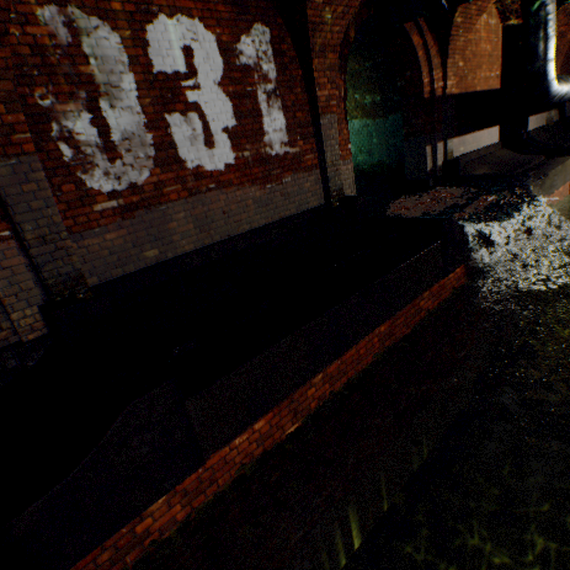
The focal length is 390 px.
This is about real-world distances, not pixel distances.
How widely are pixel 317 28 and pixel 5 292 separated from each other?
587 centimetres

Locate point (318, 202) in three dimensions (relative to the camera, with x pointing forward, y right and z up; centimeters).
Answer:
(776, 69, 158)

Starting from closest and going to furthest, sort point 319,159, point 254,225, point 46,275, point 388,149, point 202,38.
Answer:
1. point 46,275
2. point 202,38
3. point 254,225
4. point 319,159
5. point 388,149

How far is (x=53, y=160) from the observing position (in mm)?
4771

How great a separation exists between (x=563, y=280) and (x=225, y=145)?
13.3 meters

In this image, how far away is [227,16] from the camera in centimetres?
602

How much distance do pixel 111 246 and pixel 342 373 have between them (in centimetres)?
343

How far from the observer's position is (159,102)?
5499 millimetres

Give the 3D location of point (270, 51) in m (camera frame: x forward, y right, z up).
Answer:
(6.59, -0.19, 3.70)

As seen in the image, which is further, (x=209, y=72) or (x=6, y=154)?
(x=209, y=72)

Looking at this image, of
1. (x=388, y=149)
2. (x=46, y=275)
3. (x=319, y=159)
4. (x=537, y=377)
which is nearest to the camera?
(x=46, y=275)

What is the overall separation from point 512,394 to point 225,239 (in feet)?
26.1

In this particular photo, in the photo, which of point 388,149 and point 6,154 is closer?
point 6,154

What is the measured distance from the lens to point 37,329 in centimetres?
473

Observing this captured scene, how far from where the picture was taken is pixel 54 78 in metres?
4.70

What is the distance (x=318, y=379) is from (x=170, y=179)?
11.2ft

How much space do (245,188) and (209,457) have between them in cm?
422

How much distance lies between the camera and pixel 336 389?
5194mm

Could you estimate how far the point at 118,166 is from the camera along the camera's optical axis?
5243 mm

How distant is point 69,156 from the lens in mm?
4872

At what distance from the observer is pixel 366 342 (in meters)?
5.54

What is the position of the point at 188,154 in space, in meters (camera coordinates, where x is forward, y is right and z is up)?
(5.85, -1.32, 1.82)
